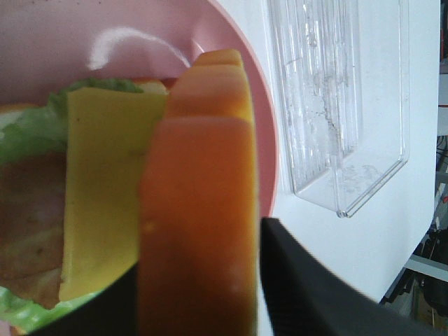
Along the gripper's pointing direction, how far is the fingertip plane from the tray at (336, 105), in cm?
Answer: 22.7 cm
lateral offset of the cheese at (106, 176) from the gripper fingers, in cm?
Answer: 4.7 cm left
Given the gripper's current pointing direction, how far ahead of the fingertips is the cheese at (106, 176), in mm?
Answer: 29 mm
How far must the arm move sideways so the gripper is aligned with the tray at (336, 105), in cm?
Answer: 11.3 cm right
